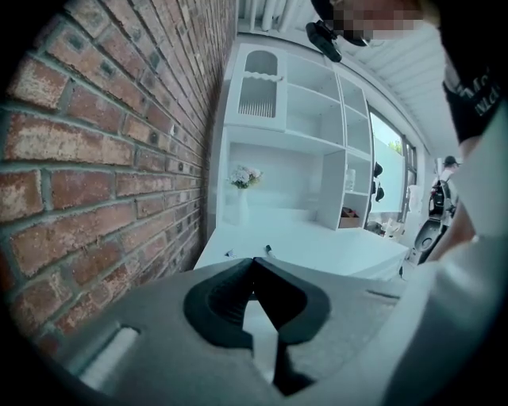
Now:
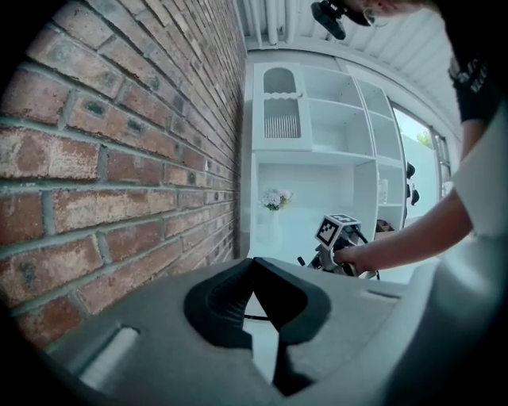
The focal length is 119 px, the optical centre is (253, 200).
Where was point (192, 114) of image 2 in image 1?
[165, 73]
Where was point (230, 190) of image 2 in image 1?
[197, 165]
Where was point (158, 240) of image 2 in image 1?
[107, 196]
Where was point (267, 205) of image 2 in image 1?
[235, 182]
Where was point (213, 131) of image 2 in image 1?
[185, 97]
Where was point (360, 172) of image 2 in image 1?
[329, 161]
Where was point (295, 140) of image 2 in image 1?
[269, 119]
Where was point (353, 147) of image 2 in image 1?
[325, 136]
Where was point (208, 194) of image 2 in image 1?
[171, 161]
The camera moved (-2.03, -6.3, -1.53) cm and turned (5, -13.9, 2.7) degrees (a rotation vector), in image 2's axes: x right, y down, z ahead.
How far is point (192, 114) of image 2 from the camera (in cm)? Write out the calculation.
Same point in image 1: (165, 73)
Lens distortion: too large to triangulate
Depth by eye ≈ 27.7 cm
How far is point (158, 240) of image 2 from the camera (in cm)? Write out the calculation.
Same point in image 1: (107, 196)
Lens distortion: too large to triangulate
Depth by eye ≈ 19.8 cm
